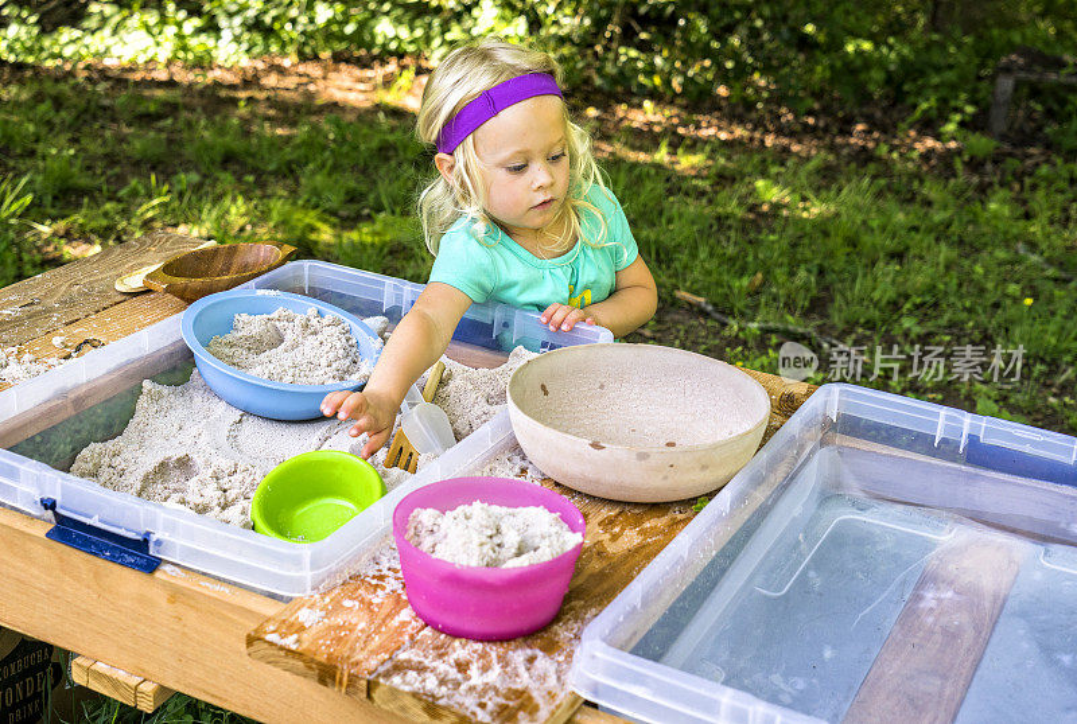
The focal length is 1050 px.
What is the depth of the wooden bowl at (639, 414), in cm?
149.4
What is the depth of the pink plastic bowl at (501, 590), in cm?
101.5
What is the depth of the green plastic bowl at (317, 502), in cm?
130.6
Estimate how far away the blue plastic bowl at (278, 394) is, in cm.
156.0
